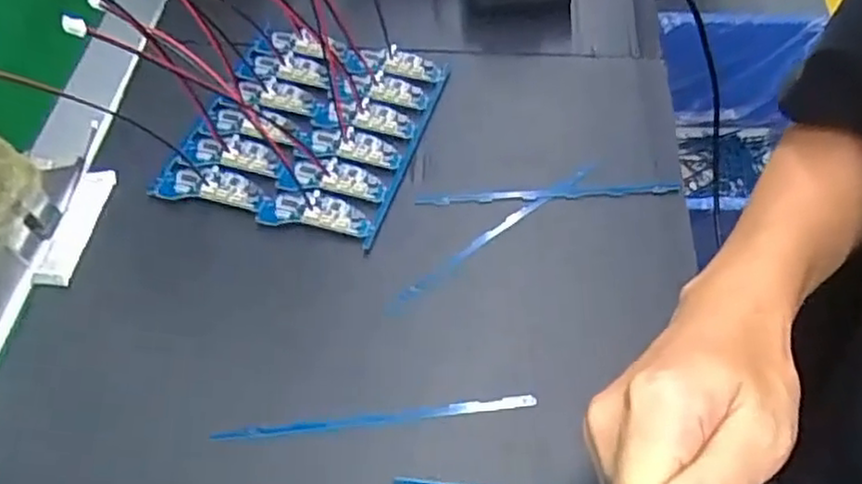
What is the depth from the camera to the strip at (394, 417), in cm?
33.7
